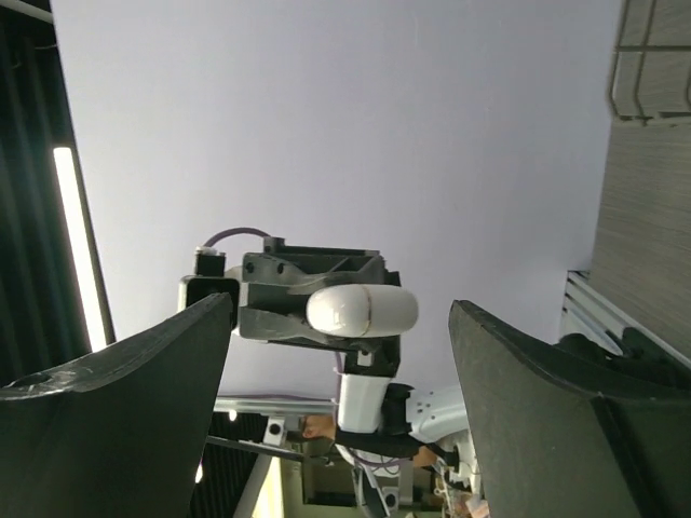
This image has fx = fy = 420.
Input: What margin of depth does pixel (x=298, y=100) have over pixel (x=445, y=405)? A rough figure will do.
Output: 17 cm
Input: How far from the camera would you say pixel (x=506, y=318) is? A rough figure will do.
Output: 82 cm
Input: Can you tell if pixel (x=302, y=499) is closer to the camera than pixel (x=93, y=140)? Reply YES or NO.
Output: NO
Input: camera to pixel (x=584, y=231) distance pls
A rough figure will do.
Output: 75 cm
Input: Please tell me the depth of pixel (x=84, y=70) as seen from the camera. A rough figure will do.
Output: 76 cm
